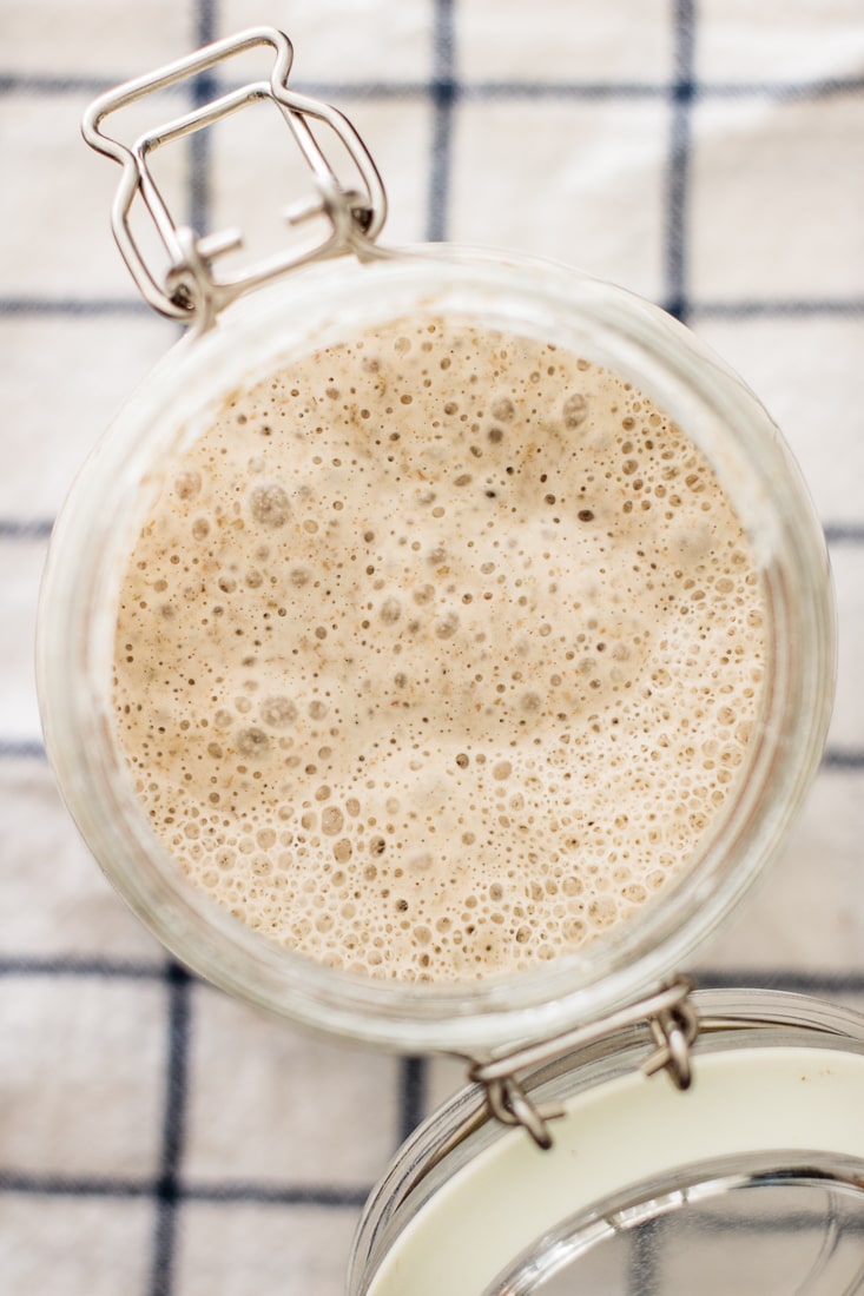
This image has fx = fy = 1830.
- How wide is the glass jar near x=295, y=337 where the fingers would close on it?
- The glass jar near x=295, y=337 is roughly 104 mm across.
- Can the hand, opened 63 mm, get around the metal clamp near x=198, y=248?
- yes
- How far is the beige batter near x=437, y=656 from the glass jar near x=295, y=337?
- The distance from the beige batter near x=437, y=656 to the glass jar near x=295, y=337 is 46 mm.
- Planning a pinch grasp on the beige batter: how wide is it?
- A gripper closing on the beige batter needs an opening of about 88 mm.
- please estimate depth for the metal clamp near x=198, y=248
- Seen from the camera, the metal clamp near x=198, y=248 lies at a depth of 220 mm.
